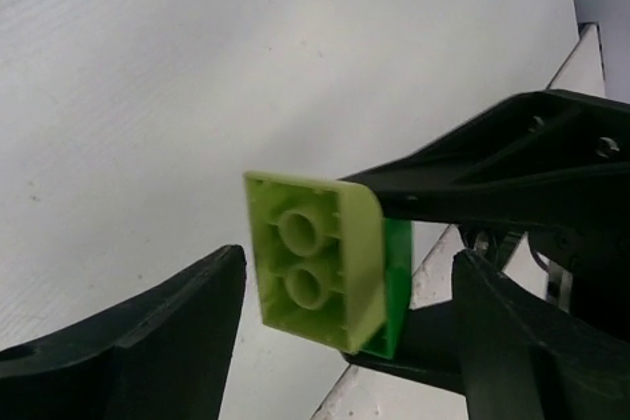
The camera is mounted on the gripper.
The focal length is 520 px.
Right now, the light green brick @ <307, 275> is two centimetres from the gripper tips.
